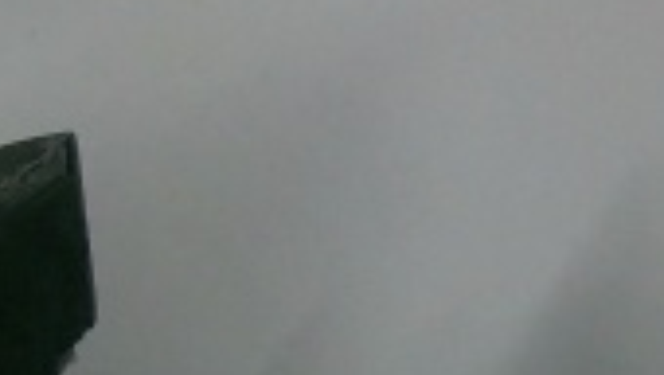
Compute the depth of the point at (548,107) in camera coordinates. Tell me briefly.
The point at (548,107) sits 6.6 in from the camera.
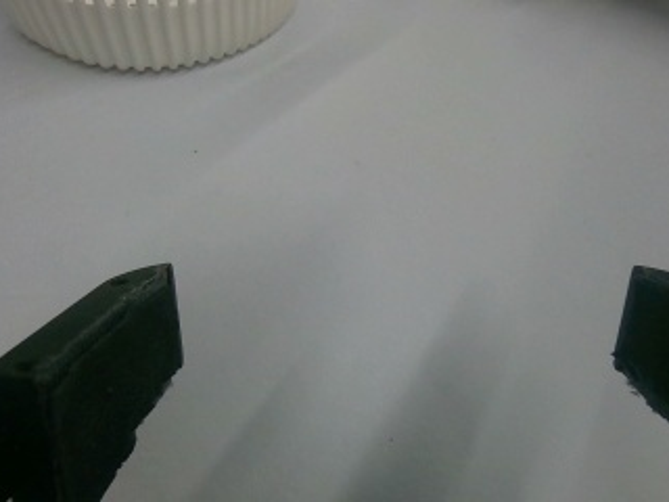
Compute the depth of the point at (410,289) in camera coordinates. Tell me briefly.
The point at (410,289) sits 6.2 in from the camera.
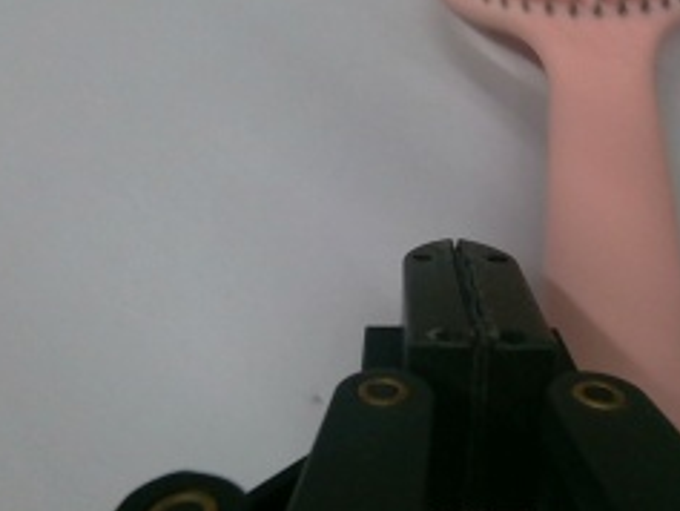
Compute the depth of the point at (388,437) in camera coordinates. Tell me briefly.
The point at (388,437) sits 2.5 in from the camera.
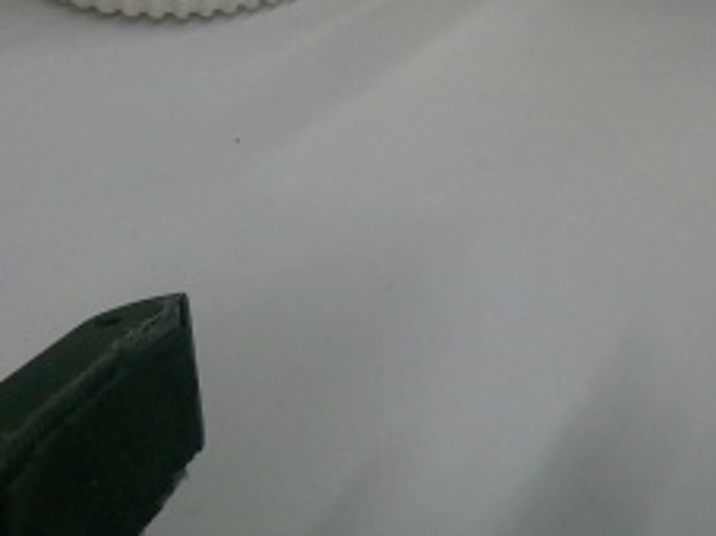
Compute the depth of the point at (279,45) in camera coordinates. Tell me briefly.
The point at (279,45) sits 8.7 in from the camera.
